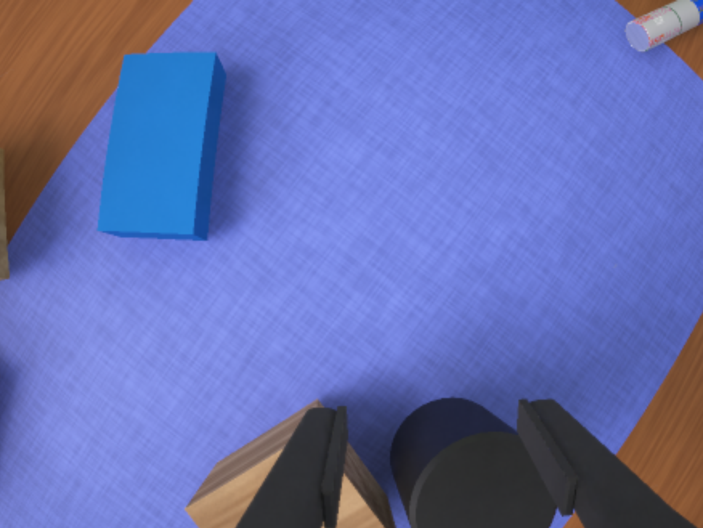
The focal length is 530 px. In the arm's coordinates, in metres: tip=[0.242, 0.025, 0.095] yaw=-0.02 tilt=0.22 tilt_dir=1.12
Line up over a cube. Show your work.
Cube: pixel (355, 520)
Going straight down, the gripper lands at: (395, 373)
Offset right in the picture ≈ -0.017 m
Offset up in the picture ≈ -0.034 m
Picture right, in the arm's axes = (cos(yaw), sin(yaw)) = (cos(-0.02), sin(-0.02)) = (1.000, -0.020)
Picture up, in the arm's axes = (-sin(yaw), cos(yaw)) = (0.020, 1.000)
Move = offset right * picture right + offset up * picture up = -0.017 * (1.000, -0.020) + (-0.034) * (0.020, 1.000) = (-0.018, -0.034) m
New position = tip + move = (0.242, 0.025) + (-0.018, -0.034) = (0.224, -0.009) m
Distance to move = sqrt((-0.018)^2 + (-0.034)^2) = 0.038 m
Lined up before moving (within 0.02 m)? 0.038 >= 0.02, so no
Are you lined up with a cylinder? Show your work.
Cylinder: pixel (469, 487)
Going straight down, the gripper lands at: (395, 373)
Offset right in the picture ≈ 0.012 m
Offset up in the picture ≈ -0.024 m
Picture right, in the arm's axes = (cos(yaw), sin(yaw)) = (cos(-0.02), sin(-0.02)) = (1.000, -0.020)
Picture up, in the arm's axes = (-sin(yaw), cos(yaw)) = (0.020, 1.000)
Move = offset right * picture right + offset up * picture up = 0.012 * (1.000, -0.020) + (-0.024) * (0.020, 1.000) = (0.012, -0.024) m
New position = tip + move = (0.242, 0.025) + (0.012, -0.024) = (0.254, 0.001) m
Distance to move = sqrt(0.012^2 + (-0.024)^2) = 0.027 m
Lined up (within 0.02 m)? 0.027 >= 0.02, so no
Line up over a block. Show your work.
Block: pixel (162, 146)
Going straight down, the gripper lands at: (395, 373)
Offset right in the picture ≈ -0.077 m
Offset up in the picture ≈ 0.077 m
Picture right, in the arm's axes = (cos(yaw), sin(yaw)) = (cos(-0.02), sin(-0.02)) = (1.000, -0.020)
Picture up, in the arm's axes = (-sin(yaw), cos(yaw)) = (0.020, 1.000)
Move = offset right * picture right + offset up * picture up = -0.077 * (1.000, -0.020) + 0.077 * (0.020, 1.000) = (-0.075, 0.079) m
New position = tip + move = (0.242, 0.025) + (-0.075, 0.079) = (0.167, 0.104) m
Distance to move = sqrt((-0.075)^2 + 0.079^2) = 0.109 m
Lined up before moving (within 0.02 m)? 0.109 >= 0.02, so no
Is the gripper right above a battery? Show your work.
Battery: pixel (666, 23)
Going straight down, the gripper lands at: (395, 373)
Offset right in the picture ≈ 0.118 m
Offset up in the picture ≈ 0.138 m
Picture right, in the arm's axes = (cos(yaw), sin(yaw)) = (cos(-0.02), sin(-0.02)) = (1.000, -0.020)
Picture up, in the arm's axes = (-sin(yaw), cos(yaw)) = (0.020, 1.000)
Move = offset right * picture right + offset up * picture up = 0.118 * (1.000, -0.020) + 0.138 * (0.020, 1.000) = (0.121, 0.136) m
New position = tip + move = (0.242, 0.025) + (0.121, 0.136) = (0.363, 0.161) m
Distance to move = sqrt(0.121^2 + 0.136^2) = 0.182 m
Lined up (within 0.02 m)? 0.182 >= 0.02, so no
